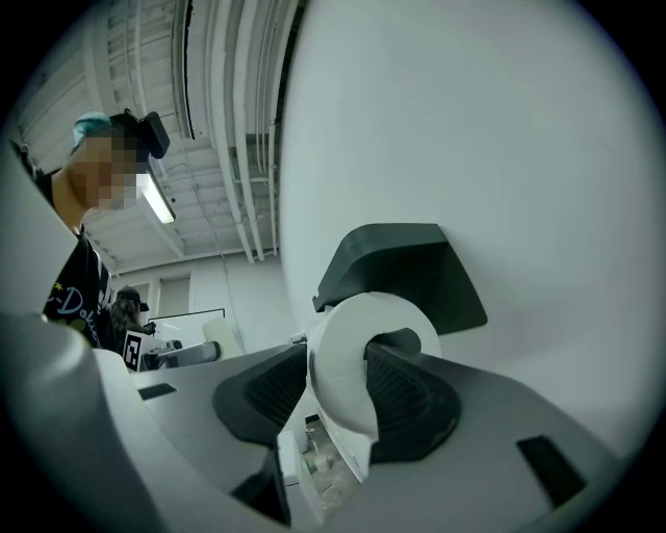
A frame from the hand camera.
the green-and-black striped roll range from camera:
Not in the image
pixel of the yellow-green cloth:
No yellow-green cloth visible
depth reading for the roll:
94 mm
